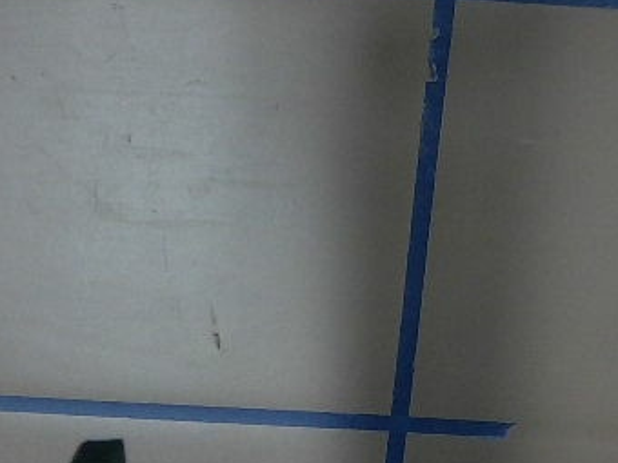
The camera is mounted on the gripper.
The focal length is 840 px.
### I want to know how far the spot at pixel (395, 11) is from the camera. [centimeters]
About 40.2 cm from the camera.

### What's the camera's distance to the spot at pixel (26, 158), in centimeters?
Estimated at 42.4 cm.

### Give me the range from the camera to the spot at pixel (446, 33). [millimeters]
406 mm or so.

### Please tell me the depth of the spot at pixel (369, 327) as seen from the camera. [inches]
18.1 in, roughly.

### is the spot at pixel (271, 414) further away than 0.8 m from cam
No.

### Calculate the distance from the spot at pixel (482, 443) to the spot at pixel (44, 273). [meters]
0.258 m or so.

